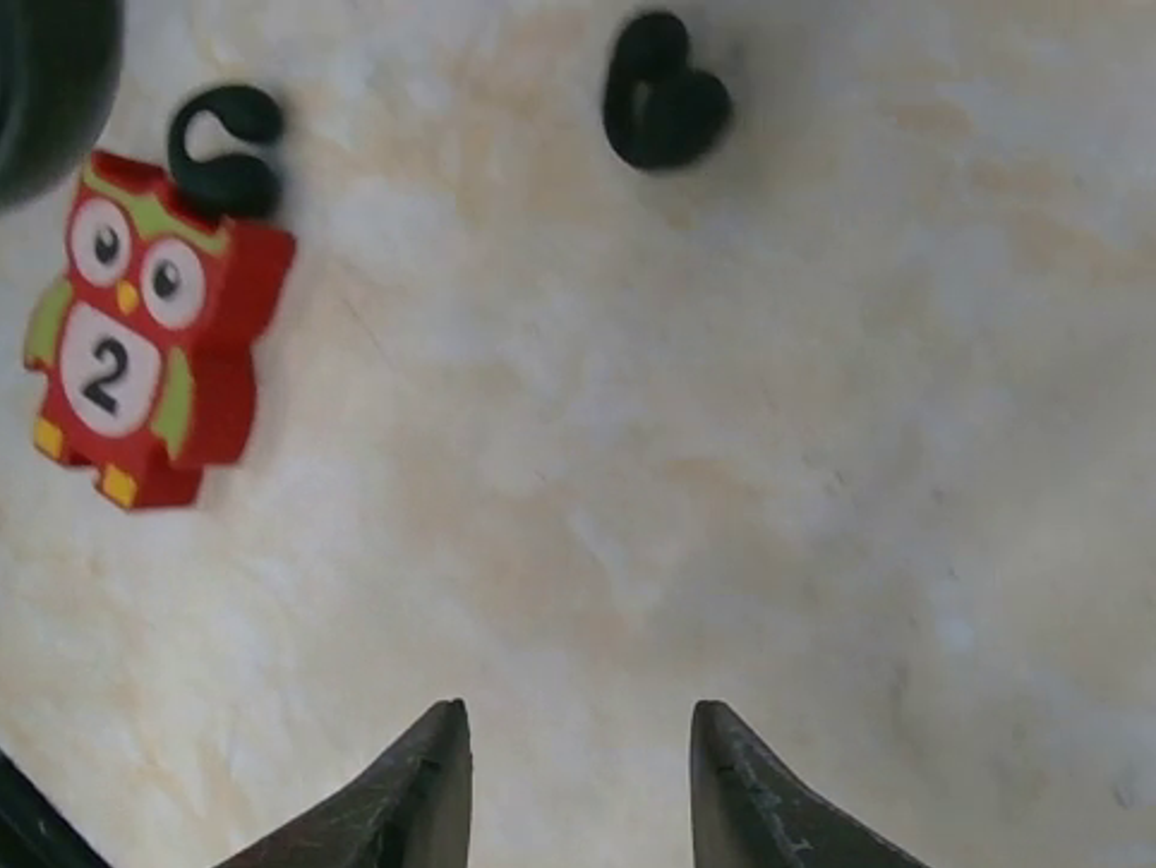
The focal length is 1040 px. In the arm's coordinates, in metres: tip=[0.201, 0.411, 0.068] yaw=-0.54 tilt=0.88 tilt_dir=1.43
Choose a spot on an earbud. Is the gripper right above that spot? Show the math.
Earbud: pixel (663, 97)
Going straight down, the gripper lands at: (705, 672)
Gap right in the picture: about -0.003 m
Gap up in the picture: about 0.101 m
Picture right, in the arm's axes = (cos(yaw), sin(yaw)) = (cos(-0.54), sin(-0.54)) = (0.858, -0.514)
Picture up, in the arm's axes = (-sin(yaw), cos(yaw)) = (0.514, 0.858)
Move = gap right * picture right + gap up * picture up = -0.003 * (0.858, -0.514) + 0.101 * (0.514, 0.858) = (0.049, 0.088) m
Goal = tip + move = (0.201, 0.411) + (0.049, 0.088) = (0.250, 0.499) m
Distance to move = sqrt(0.049^2 + 0.088^2) = 0.101 m
Lined up (within 0.02 m)? 0.101 >= 0.02, so no
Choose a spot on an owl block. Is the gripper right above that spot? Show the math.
Owl block: pixel (154, 312)
Going straight down, the gripper lands at: (705, 672)
Gap right in the picture: about -0.116 m
Gap up in the picture: about 0.071 m
Picture right, in the arm's axes = (cos(yaw), sin(yaw)) = (cos(-0.54), sin(-0.54)) = (0.858, -0.514)
Picture up, in the arm's axes = (-sin(yaw), cos(yaw)) = (0.514, 0.858)
Move = gap right * picture right + gap up * picture up = -0.116 * (0.858, -0.514) + 0.071 * (0.514, 0.858) = (-0.063, 0.121) m
Goal = tip + move = (0.201, 0.411) + (-0.063, 0.121) = (0.138, 0.532) m
Distance to move = sqrt((-0.063)^2 + 0.121^2) = 0.136 m
Lined up (within 0.02 m)? 0.136 >= 0.02, so no
